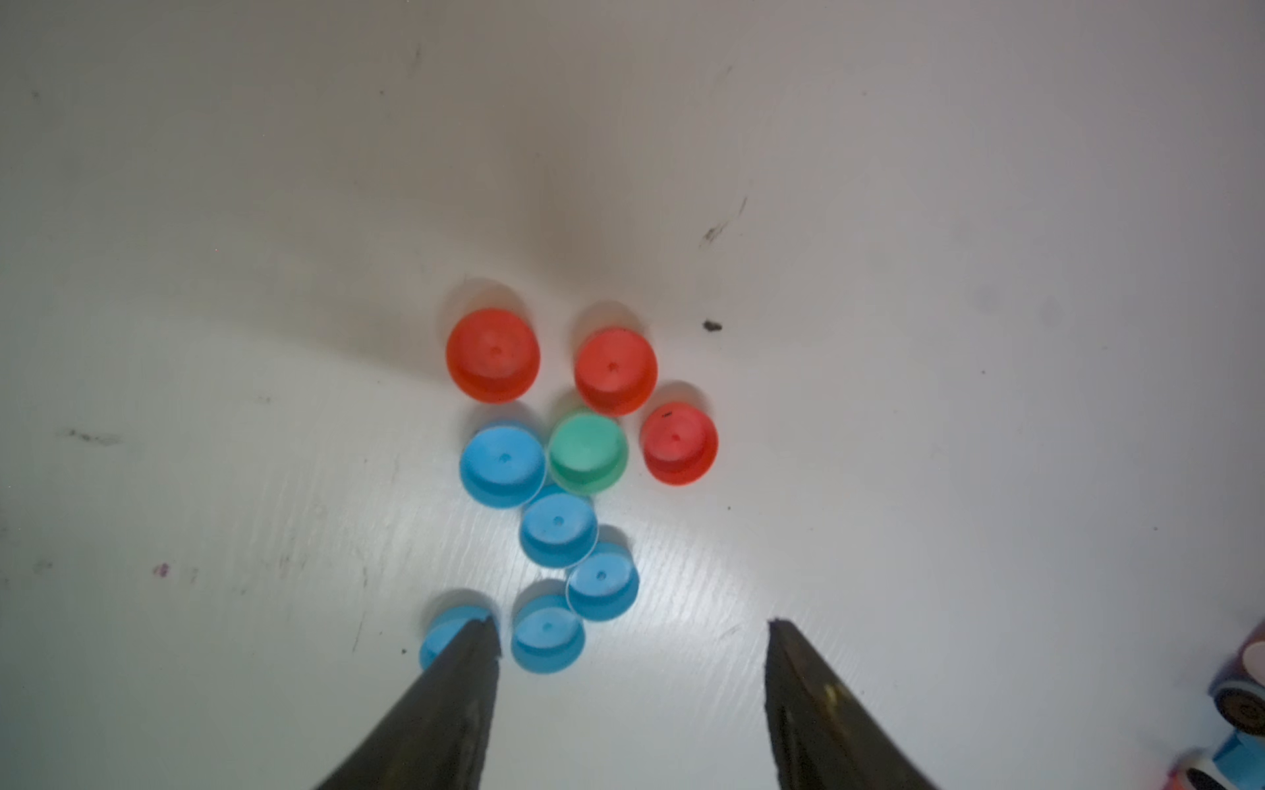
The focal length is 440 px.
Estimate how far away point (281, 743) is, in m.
0.153
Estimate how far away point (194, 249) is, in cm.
11.3
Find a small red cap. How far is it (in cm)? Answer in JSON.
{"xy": [494, 352], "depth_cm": 13.3}
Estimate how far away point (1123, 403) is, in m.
0.193
